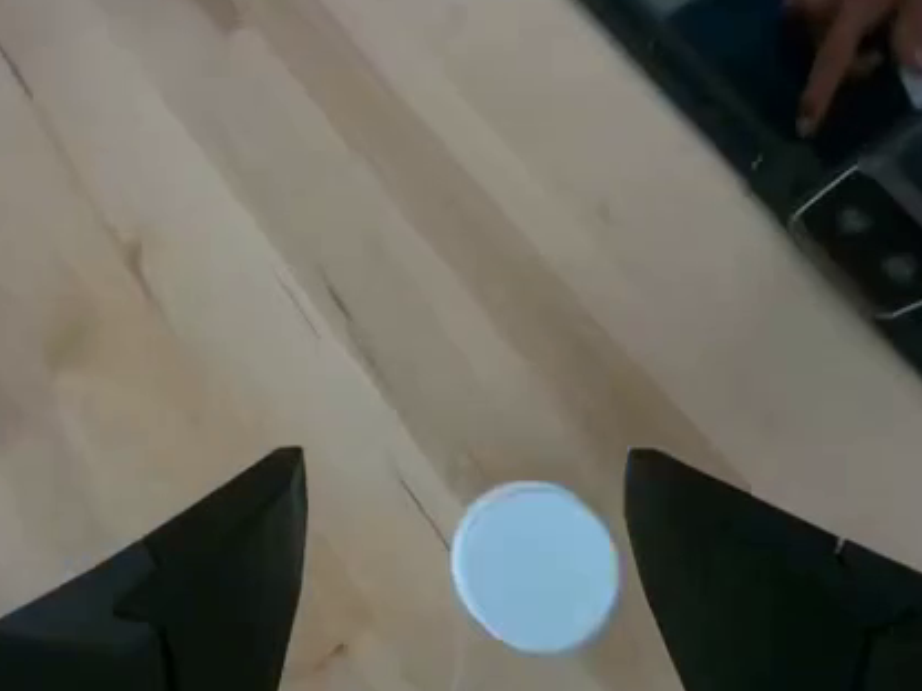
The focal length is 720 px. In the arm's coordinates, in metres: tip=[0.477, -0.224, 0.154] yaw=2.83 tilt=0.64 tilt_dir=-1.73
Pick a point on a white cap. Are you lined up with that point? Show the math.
White cap: pixel (533, 550)
Spot straight below the gripper: (477, 510)
Error right in the image ≈ 0.013 m
Error up in the image ≈ -0.010 m
Image right, in the arm's axes = (cos(yaw), sin(yaw)) = (cos(2.83), sin(2.83)) = (-0.952, 0.307)
Image up, in the arm's axes = (-sin(yaw), cos(yaw)) = (-0.307, -0.952)
Move = error right · image right + error up · image up = 0.013 · (-0.952, 0.307) + (-0.010) · (-0.307, -0.952) = (-0.009, 0.014) m
Goal = tip + move = (0.477, -0.224) + (-0.009, 0.014) = (0.468, -0.210) m
Distance to move = √((-0.009)² + 0.014²) = 0.017 m
Lined up (within 0.02 m)? 0.017 < 0.02, so yes
